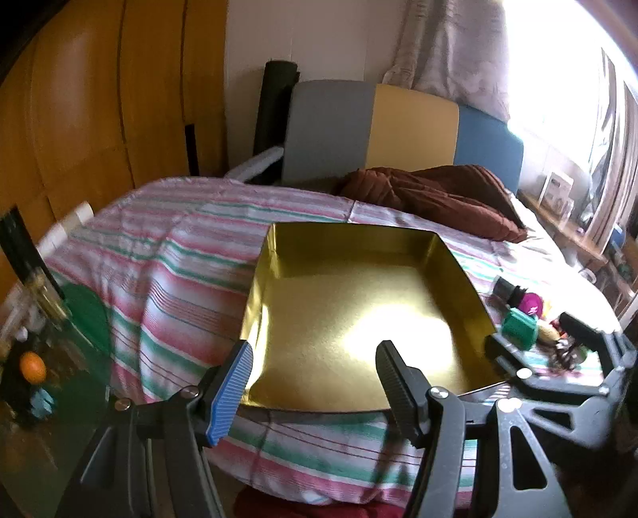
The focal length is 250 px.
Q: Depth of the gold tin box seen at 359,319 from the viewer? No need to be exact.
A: 30 cm
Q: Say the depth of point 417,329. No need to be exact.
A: 29 cm
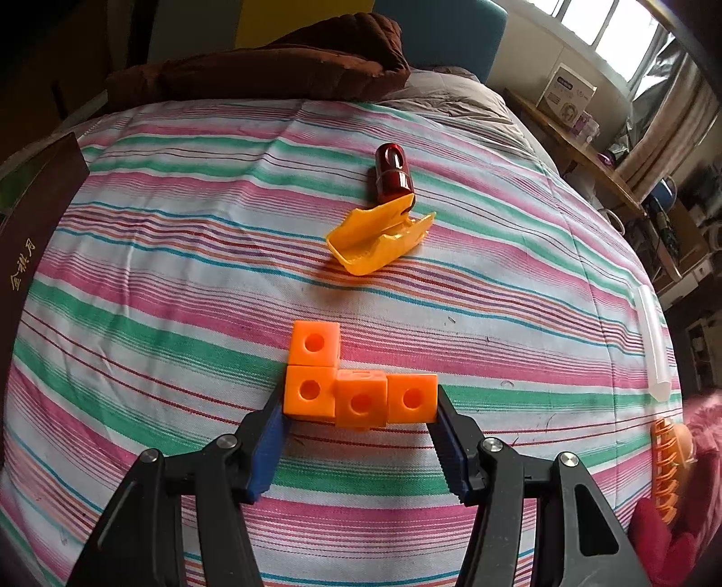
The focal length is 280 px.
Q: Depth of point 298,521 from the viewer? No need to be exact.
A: 9 cm
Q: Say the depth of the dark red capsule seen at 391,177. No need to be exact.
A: 17 cm
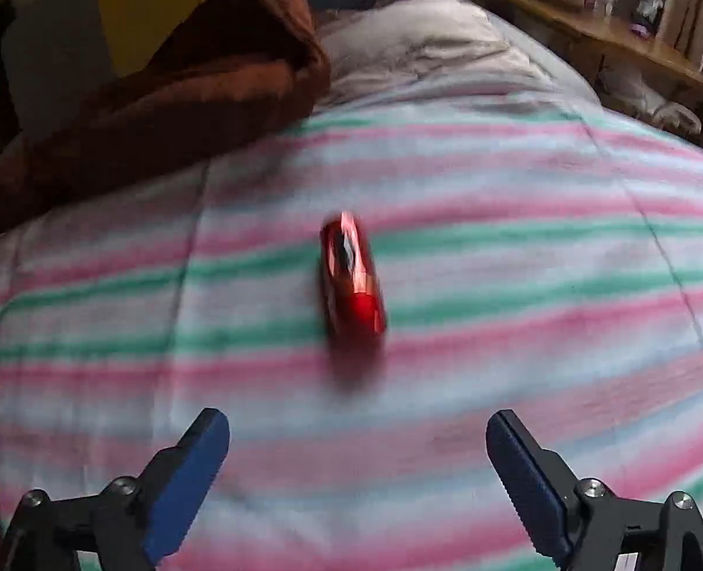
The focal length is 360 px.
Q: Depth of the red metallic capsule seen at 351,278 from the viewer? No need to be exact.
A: 17 cm
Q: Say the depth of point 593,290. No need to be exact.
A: 17 cm
